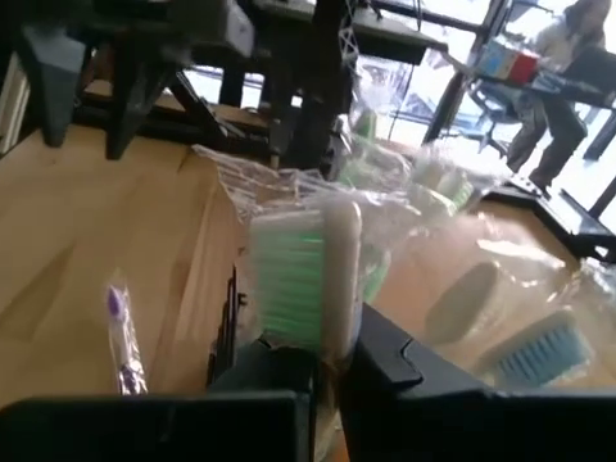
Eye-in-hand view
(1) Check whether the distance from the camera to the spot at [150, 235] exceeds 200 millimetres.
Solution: yes
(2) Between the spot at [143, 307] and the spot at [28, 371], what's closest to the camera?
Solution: the spot at [28, 371]
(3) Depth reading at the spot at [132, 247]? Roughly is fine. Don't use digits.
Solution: three hundred seventy-one millimetres
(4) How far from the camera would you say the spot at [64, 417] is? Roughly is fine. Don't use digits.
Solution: thirty-three millimetres
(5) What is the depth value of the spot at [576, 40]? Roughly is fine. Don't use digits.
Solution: two thousand five hundred sixty-seven millimetres
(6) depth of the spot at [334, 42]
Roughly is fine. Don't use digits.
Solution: five hundred two millimetres
